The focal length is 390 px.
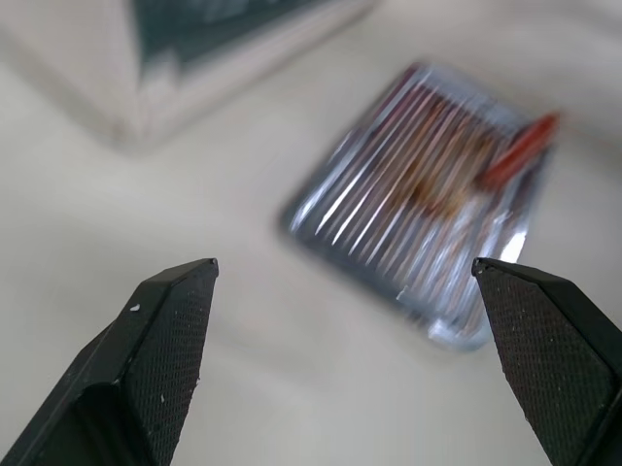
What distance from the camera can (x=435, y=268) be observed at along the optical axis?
0.782 feet

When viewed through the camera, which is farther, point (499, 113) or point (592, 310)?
point (499, 113)

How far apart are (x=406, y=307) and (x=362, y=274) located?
3.2 centimetres

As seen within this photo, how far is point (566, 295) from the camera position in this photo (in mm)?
74

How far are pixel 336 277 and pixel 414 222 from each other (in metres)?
0.07

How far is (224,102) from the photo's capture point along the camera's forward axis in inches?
10.44

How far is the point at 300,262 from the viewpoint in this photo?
221mm

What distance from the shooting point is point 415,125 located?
0.29 m

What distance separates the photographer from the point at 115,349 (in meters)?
0.06

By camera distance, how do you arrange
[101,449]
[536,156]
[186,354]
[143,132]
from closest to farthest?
[101,449]
[186,354]
[143,132]
[536,156]

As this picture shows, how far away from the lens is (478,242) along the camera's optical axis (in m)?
0.26

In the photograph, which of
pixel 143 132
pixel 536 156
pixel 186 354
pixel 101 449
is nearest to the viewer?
pixel 101 449

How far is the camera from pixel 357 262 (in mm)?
229

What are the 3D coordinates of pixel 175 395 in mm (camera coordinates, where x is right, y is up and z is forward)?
(-26, -31, 73)

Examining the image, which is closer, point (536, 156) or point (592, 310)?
point (592, 310)

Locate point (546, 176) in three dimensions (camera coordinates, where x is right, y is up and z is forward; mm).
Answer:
(185, 46, 297)

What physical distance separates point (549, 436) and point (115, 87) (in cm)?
21.6

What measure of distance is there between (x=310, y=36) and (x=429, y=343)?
235 mm

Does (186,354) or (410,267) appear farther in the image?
(410,267)

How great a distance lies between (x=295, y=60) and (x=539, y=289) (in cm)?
27.8

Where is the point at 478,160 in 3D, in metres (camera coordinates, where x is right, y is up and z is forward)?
(0.128, 0.057, 0.291)

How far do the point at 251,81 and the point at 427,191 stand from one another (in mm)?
149

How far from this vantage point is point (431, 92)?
0.32m
